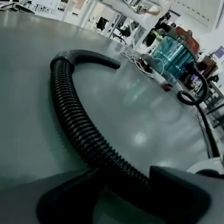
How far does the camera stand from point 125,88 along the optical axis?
1.315 feet

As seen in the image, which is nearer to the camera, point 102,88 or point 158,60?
point 102,88

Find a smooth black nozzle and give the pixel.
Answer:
[96, 58]

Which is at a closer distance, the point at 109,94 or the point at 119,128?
the point at 119,128

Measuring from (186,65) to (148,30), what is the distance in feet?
3.051

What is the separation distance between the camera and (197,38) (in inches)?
104.98

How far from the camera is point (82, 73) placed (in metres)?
0.322

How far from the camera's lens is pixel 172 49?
586 millimetres

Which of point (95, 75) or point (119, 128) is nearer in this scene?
point (119, 128)

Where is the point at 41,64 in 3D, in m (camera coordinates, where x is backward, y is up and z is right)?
(-0.250, 0.133, -0.197)

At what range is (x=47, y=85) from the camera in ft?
0.719

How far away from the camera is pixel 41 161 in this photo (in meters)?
0.128

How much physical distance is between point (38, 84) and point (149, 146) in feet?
1.037

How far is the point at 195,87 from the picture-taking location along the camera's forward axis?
3150 mm

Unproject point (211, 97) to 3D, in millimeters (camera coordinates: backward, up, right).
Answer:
(-2920, 586, 3774)

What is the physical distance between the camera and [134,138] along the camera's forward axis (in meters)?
0.254

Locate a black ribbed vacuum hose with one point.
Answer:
[68,112]

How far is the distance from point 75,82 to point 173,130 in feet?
1.291

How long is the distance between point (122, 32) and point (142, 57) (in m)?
4.227
